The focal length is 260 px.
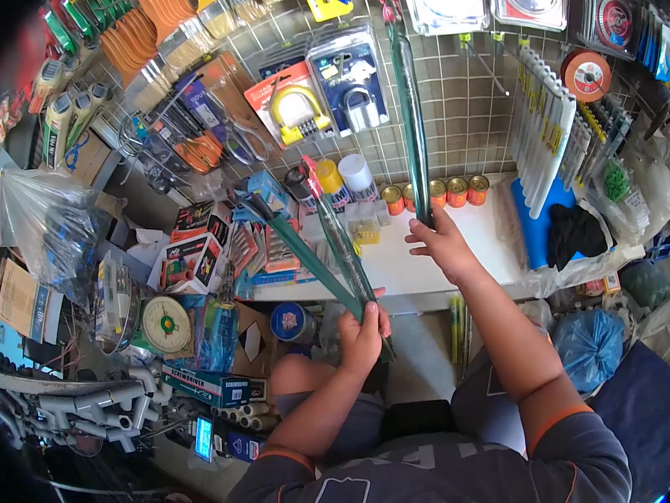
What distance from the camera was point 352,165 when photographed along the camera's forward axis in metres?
0.529

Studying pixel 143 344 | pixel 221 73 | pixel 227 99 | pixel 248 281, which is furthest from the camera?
pixel 248 281

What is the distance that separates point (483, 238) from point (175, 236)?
894 millimetres

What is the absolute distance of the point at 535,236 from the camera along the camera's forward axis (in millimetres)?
458

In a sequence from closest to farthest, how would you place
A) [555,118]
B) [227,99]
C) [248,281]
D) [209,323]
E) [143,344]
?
[555,118] → [227,99] → [143,344] → [209,323] → [248,281]

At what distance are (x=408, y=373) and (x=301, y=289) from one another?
473 millimetres

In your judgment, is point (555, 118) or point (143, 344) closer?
point (555, 118)

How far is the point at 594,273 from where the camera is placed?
0.394 m

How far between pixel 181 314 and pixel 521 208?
0.887 metres

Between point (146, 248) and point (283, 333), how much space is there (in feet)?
1.751

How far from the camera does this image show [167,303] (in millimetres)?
534

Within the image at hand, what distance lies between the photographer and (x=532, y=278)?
0.457 meters

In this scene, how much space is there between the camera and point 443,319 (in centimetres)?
86.5

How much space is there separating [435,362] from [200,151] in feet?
3.100

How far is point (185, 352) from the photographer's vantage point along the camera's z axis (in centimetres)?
54.2

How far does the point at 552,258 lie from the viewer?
1.348 ft

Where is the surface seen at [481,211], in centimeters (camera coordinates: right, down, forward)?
(38.5, -10.6, 59.6)

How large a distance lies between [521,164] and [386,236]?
0.387 metres

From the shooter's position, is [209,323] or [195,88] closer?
[195,88]

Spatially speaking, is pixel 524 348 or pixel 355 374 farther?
pixel 355 374

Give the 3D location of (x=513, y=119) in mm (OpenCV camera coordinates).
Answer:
(381, -288, 407)

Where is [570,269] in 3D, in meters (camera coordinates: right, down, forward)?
(0.569, 0.050, 0.432)

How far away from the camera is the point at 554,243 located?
1.339 feet
